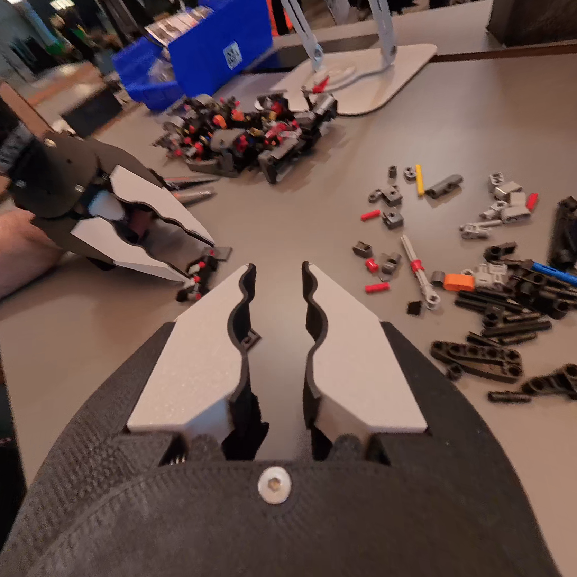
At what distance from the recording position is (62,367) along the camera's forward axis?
9.57 inches

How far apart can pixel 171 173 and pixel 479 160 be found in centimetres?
37.9

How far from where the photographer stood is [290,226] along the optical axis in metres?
0.26

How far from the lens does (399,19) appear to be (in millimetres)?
483

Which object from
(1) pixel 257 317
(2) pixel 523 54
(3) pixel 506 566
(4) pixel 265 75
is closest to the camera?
(3) pixel 506 566

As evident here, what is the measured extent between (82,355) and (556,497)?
1.063 ft

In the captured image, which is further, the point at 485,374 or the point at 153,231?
the point at 153,231

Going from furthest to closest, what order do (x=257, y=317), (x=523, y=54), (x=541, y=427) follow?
(x=523, y=54), (x=257, y=317), (x=541, y=427)

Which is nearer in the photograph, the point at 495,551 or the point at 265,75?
the point at 495,551

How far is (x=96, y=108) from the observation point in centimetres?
64.1

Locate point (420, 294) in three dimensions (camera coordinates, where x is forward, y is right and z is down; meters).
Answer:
(0.186, 0.085, 0.004)

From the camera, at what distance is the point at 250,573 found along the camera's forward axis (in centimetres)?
3.9

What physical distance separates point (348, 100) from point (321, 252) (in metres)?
0.25

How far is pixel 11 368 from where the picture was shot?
26.2 cm

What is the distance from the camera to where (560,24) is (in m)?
0.29

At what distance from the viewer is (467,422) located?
65mm

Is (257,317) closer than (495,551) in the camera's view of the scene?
No

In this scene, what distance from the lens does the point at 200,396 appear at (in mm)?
68

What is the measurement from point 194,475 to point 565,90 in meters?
0.39

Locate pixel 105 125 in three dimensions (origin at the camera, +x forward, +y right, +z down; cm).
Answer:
(66.4, -44.8, -39.5)

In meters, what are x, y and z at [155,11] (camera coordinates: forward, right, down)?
(3.155, -1.534, -3.145)

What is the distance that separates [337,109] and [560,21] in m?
0.23

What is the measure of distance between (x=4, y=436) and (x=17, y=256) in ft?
0.64
